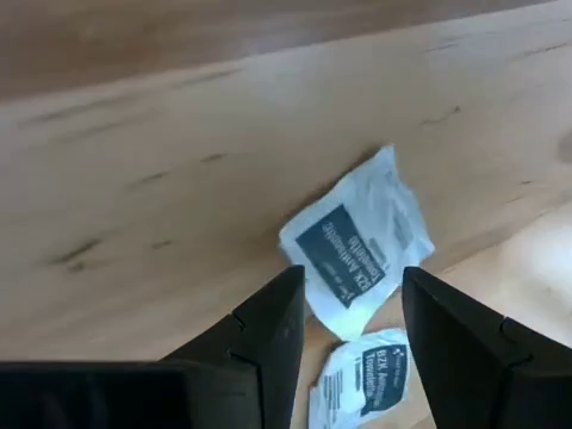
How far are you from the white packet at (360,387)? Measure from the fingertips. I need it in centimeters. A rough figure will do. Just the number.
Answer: 7
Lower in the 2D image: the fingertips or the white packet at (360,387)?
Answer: the white packet at (360,387)
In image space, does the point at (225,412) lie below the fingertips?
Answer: yes
